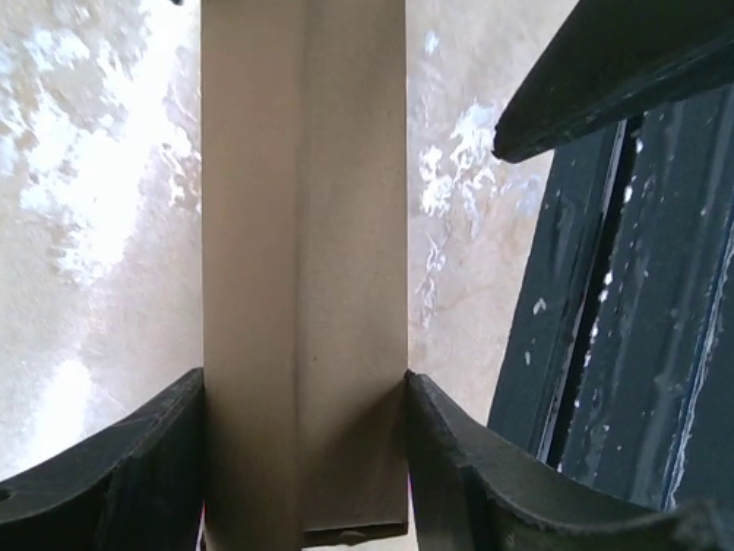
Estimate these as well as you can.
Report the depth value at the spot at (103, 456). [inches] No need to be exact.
3 inches.
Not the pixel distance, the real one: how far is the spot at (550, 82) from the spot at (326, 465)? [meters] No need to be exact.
0.11 meters.
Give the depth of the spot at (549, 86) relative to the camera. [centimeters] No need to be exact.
15 centimeters.
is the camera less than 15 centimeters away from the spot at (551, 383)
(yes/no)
No.
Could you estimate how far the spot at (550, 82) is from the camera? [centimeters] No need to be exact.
15 centimeters.
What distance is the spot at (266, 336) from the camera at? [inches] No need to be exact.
5 inches.
